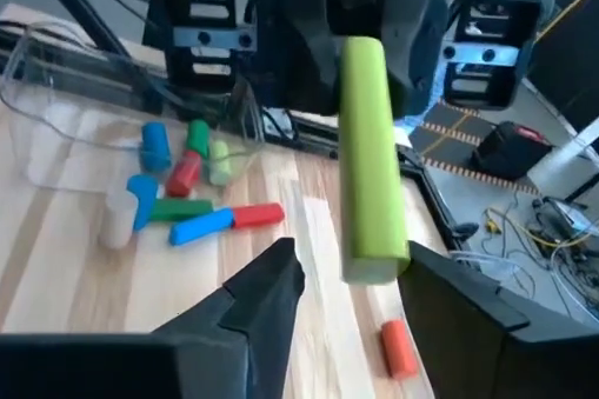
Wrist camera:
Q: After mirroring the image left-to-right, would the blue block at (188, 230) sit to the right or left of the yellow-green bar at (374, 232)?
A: Right.
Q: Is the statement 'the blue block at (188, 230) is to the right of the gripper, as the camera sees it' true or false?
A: False.
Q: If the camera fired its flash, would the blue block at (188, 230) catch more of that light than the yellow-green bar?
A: No.
